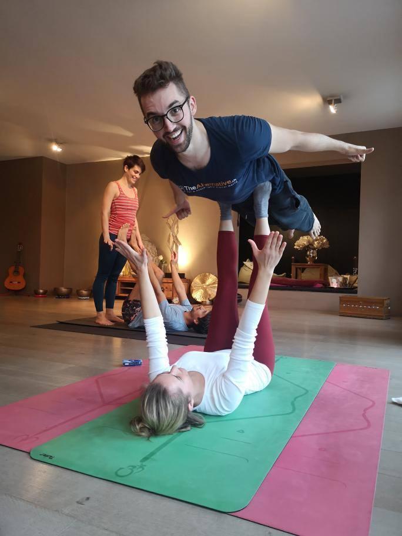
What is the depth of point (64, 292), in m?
7.637
